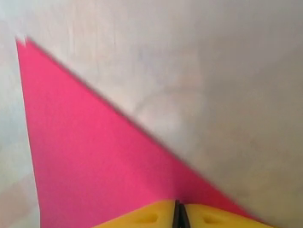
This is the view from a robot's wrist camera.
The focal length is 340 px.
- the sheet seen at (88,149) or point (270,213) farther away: The sheet seen at (88,149).
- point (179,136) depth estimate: 8 centimeters.
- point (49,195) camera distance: 16 centimeters.
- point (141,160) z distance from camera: 10 centimeters.
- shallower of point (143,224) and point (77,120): Point (143,224).
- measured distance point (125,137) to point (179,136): 2 centimeters.
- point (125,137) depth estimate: 10 centimeters.
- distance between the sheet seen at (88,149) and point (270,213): 6 centimeters.
